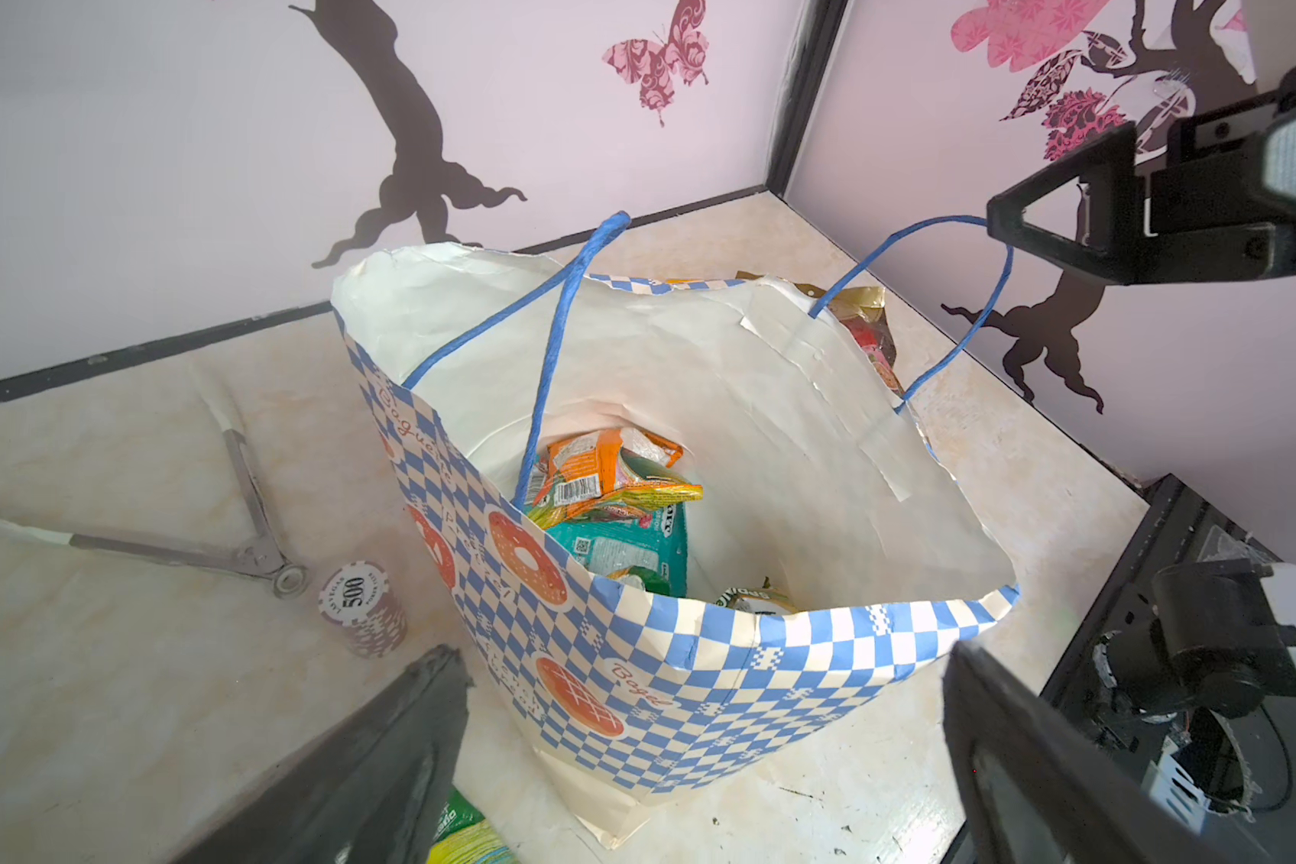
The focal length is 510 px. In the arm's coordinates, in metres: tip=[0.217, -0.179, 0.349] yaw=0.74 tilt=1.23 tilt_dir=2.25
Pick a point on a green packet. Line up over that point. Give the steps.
Green packet: pixel (617, 547)
Going straight down, the gripper lands at: (611, 839)
Offset right in the picture ≈ -0.014 m
Offset up in the picture ≈ 0.174 m
Picture right, in the arm's axes = (cos(yaw), sin(yaw)) = (cos(0.74), sin(0.74)) = (0.738, 0.674)
Picture up, in the arm's axes = (-sin(yaw), cos(yaw)) = (-0.674, 0.738)
Move = offset right * picture right + offset up * picture up = -0.014 * (0.738, 0.674) + 0.174 * (-0.674, 0.738) = (-0.128, 0.119) m
New position = tip + move = (0.217, -0.179) + (-0.128, 0.119) = (0.089, -0.060) m
Length of the move = sqrt((-0.128)^2 + 0.119^2) = 0.175 m
Lined up already (within 0.02 m)? 0.175 >= 0.02, so no
